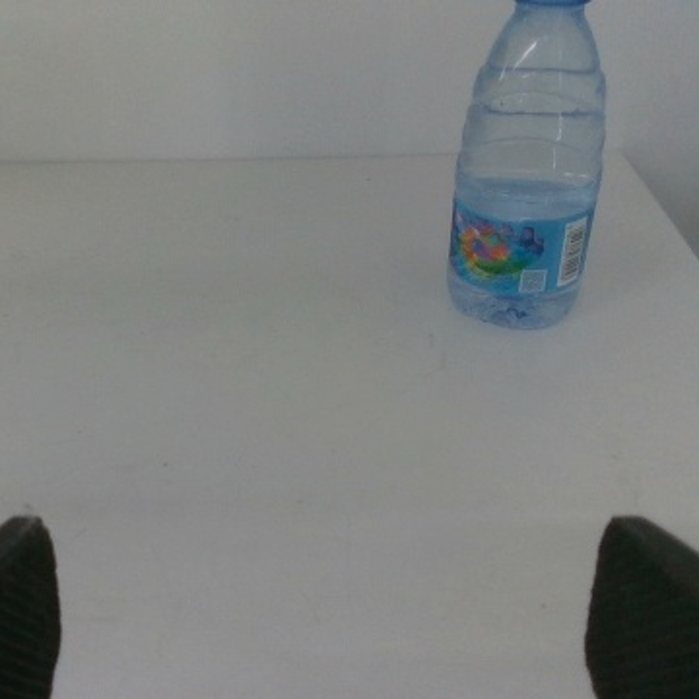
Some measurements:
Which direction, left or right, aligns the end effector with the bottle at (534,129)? right
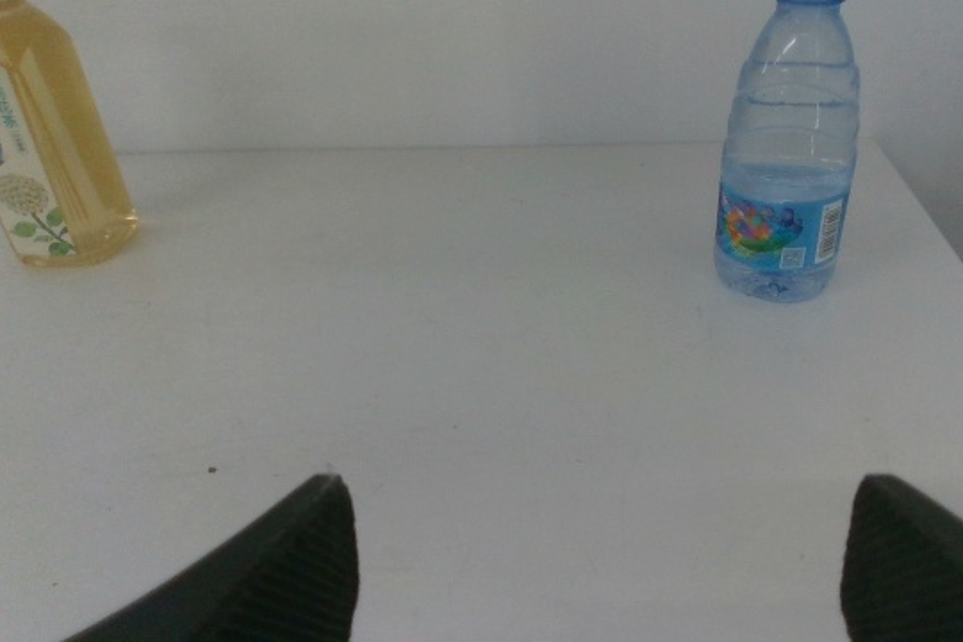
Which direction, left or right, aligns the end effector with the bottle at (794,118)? right
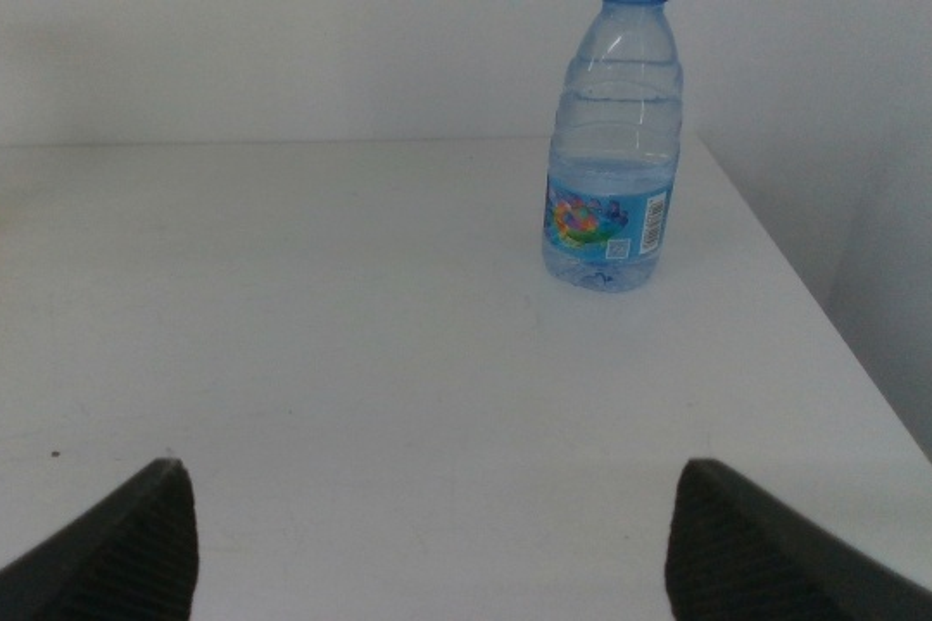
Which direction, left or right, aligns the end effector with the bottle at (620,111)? right
